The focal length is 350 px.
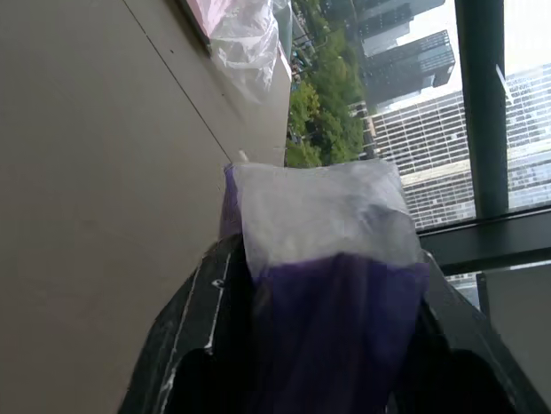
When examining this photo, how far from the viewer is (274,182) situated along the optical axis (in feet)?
0.280

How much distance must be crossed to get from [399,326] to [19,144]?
0.192 metres

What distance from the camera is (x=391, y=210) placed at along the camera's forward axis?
7.1 cm

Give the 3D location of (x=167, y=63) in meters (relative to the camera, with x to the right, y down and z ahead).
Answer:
(-0.107, -0.142, 0.343)

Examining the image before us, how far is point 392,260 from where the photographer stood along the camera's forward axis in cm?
6.2

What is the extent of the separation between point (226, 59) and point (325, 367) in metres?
0.443

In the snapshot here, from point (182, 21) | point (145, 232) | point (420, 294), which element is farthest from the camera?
point (182, 21)

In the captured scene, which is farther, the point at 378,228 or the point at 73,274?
the point at 73,274

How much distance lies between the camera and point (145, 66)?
1.009 ft

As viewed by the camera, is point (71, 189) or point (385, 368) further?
point (71, 189)

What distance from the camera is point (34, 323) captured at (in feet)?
0.484

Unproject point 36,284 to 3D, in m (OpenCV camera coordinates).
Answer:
(-0.108, 0.035, 0.154)

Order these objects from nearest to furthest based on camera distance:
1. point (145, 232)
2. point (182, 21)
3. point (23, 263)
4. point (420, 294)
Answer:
point (420, 294), point (23, 263), point (145, 232), point (182, 21)

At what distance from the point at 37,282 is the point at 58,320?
0.020m

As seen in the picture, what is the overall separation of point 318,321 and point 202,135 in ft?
1.094

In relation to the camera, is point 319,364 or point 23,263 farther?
point 23,263

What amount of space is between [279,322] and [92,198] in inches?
6.88

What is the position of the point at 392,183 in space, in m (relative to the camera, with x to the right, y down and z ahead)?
(0.026, -0.005, 0.079)

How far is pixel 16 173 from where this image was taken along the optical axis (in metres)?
0.163

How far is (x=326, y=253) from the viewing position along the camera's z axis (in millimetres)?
64

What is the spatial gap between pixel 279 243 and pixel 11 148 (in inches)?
6.54

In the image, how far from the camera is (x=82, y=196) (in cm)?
19.3

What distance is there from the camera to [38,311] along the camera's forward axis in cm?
15.1
